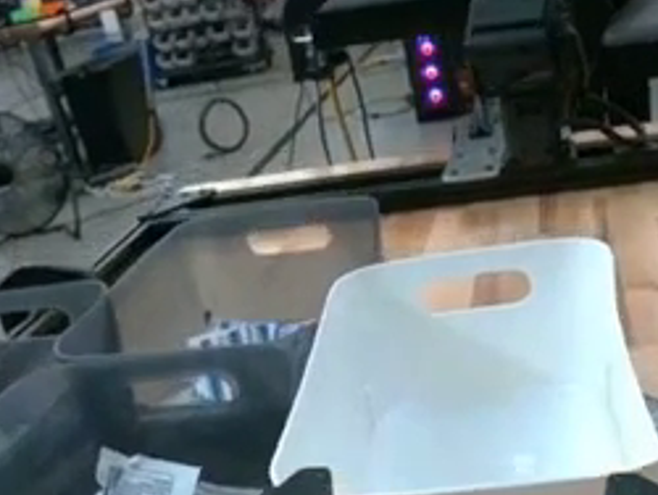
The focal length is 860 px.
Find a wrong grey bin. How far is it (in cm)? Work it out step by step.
Position in the image: (246, 267)
Opposite edges: (101, 301), (378, 237)
Size in the image = sqrt((378 - 101)^2 + (301 - 237)^2) = 284 px
Actual size ≈ 17.3 cm
Distance = focal length * actual size / size in the image = 860 * 17.3 / 284 = 52.4 cm
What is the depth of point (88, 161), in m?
3.783
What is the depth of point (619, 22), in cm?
104.7
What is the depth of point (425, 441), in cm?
43.3
